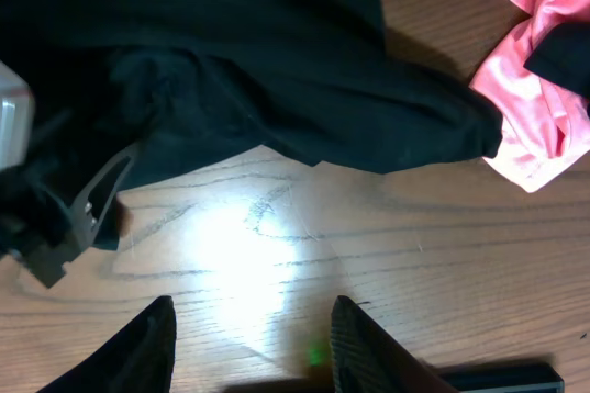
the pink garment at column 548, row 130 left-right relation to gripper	Right.
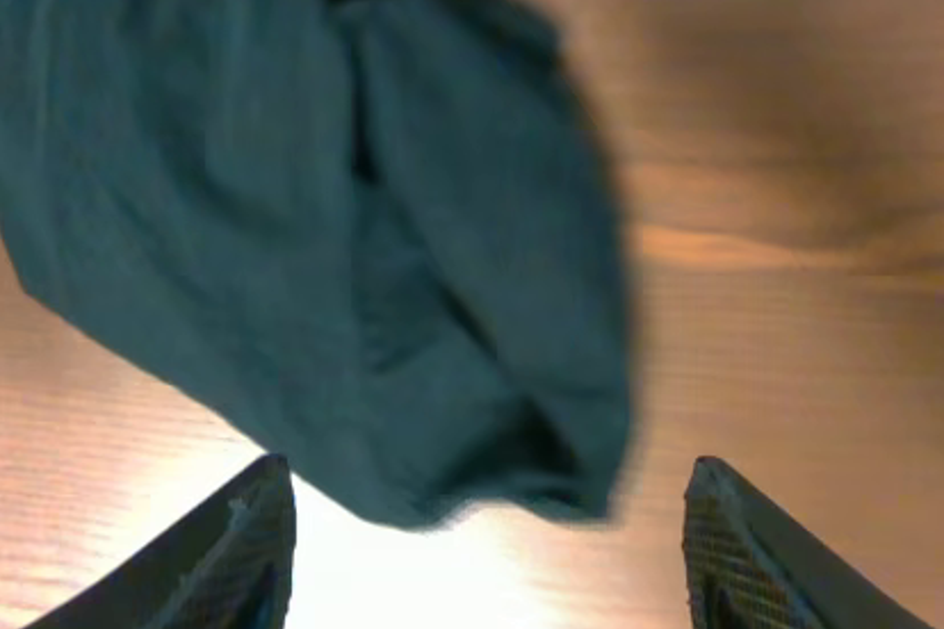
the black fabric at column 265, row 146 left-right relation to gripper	Left.
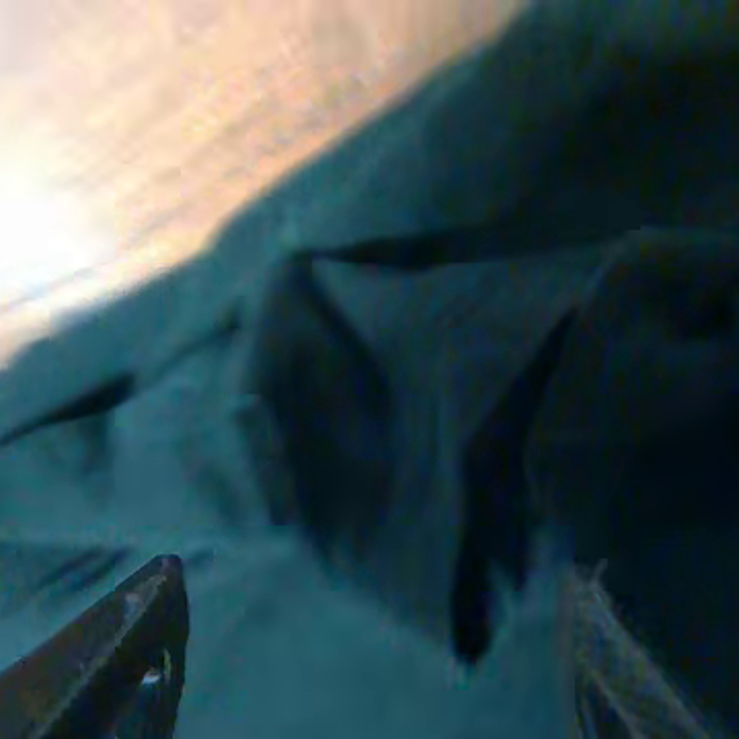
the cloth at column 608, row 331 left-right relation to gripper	Right.
